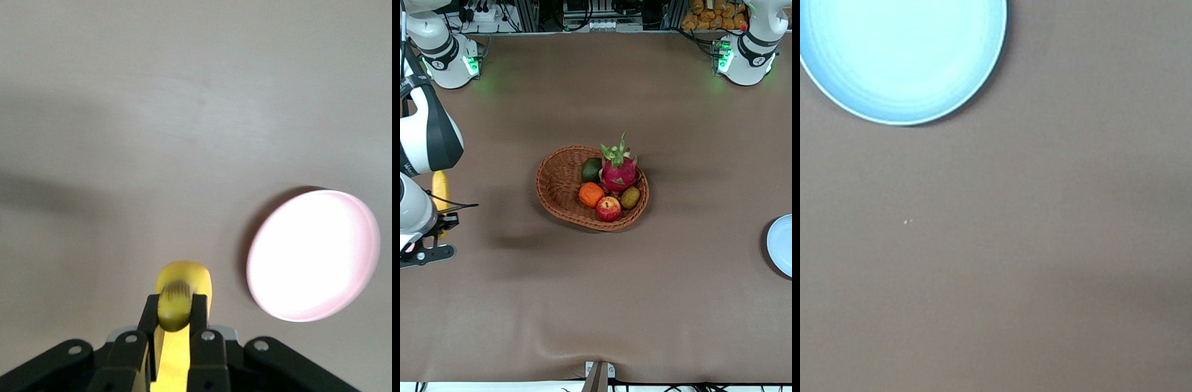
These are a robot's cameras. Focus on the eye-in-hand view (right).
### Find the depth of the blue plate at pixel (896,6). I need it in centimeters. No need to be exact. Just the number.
56

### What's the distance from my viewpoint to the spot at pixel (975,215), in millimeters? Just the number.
598

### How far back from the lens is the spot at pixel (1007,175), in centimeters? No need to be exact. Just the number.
59

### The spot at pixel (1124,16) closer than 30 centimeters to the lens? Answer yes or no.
no

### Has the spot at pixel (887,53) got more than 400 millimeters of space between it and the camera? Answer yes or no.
yes

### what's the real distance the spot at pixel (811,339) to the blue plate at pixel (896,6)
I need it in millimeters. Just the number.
353

